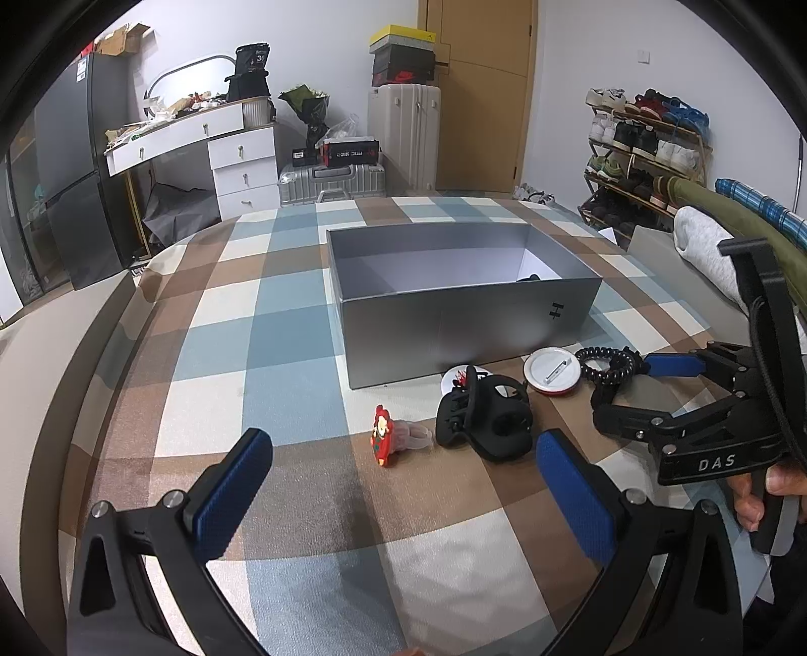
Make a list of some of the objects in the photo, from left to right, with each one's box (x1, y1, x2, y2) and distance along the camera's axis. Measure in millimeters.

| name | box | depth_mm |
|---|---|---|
| white drawer cabinet | [208, 126, 275, 170] | 1118 |
| white drawer cabinet | [213, 156, 278, 196] | 1237 |
| white drawer cabinet | [218, 184, 280, 221] | 1298 |
| silver suitcase | [279, 164, 386, 206] | 1150 |
| gray cardboard box | [327, 222, 601, 389] | 157 |
| silver suitcase | [368, 84, 441, 196] | 1219 |
| red figurine clip | [371, 405, 432, 467] | 143 |
| round pin badge | [441, 364, 491, 396] | 192 |
| round pin badge | [524, 347, 581, 396] | 199 |

